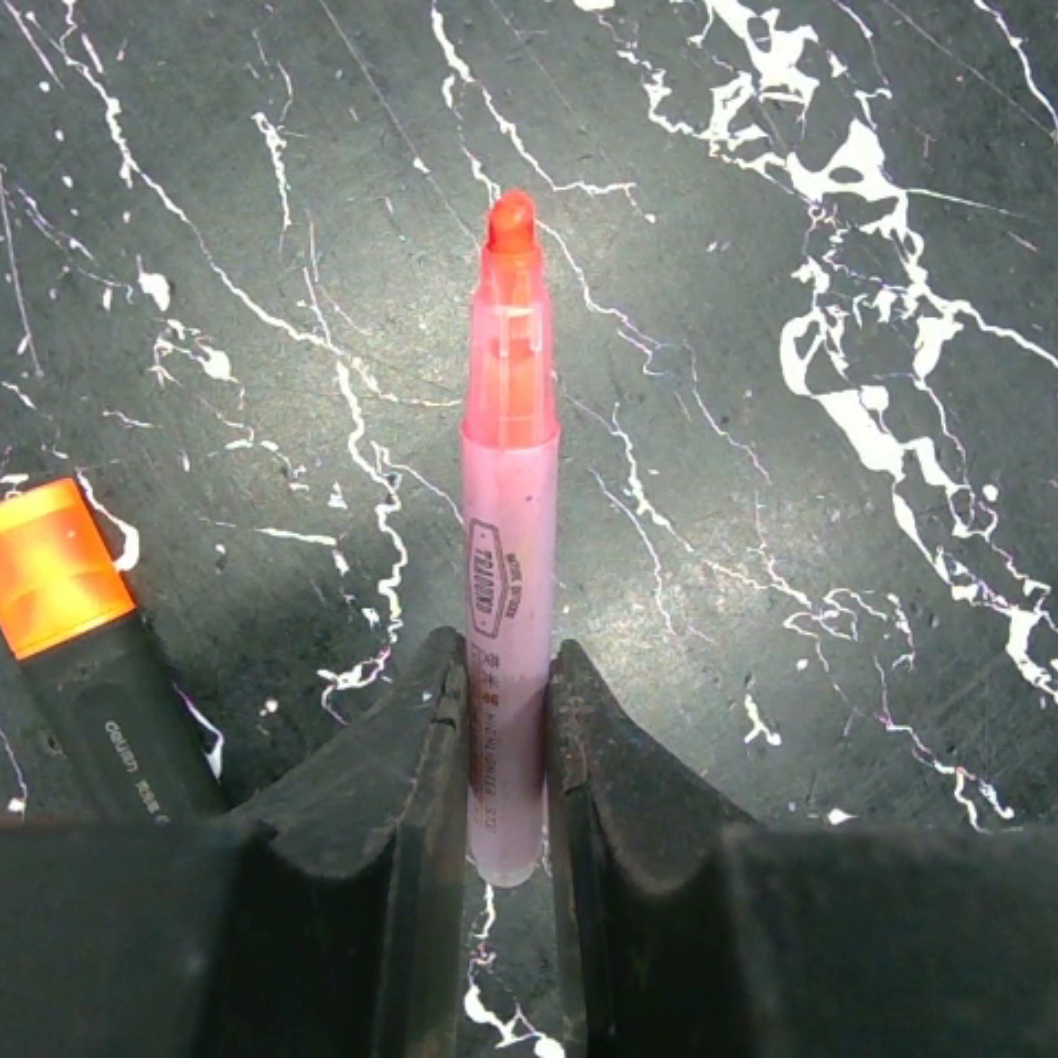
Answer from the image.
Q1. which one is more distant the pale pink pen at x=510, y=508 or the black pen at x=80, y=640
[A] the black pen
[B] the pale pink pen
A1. [A] the black pen

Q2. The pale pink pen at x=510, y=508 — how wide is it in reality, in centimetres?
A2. 1.1 centimetres

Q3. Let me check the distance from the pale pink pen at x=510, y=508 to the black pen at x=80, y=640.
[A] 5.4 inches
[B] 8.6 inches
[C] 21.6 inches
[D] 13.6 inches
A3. [A] 5.4 inches

